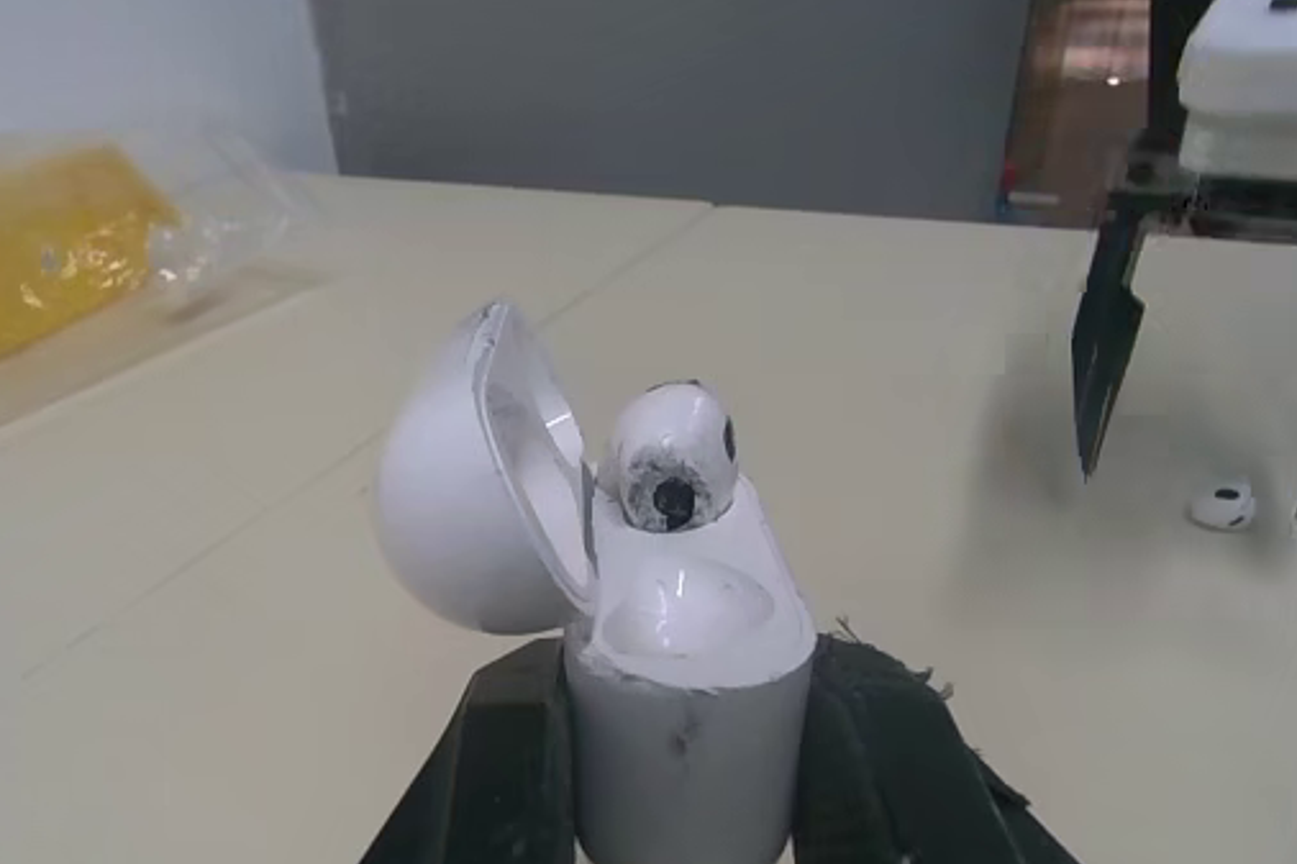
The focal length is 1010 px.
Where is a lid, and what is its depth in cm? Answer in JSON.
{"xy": [483, 478], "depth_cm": 7.7}
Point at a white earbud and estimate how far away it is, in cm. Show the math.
Position in the image: (672, 452)
Edge pixels: (669, 385), (669, 531)
Apparent size = 531 - 385 = 146 px
Physical size: about 1.3 cm
Depth = focal length * physical size / apparent size = 1010 * 1.3 / 146 = 9.0 cm
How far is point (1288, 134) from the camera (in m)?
0.19
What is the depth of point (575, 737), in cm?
8.0
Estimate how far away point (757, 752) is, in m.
0.08
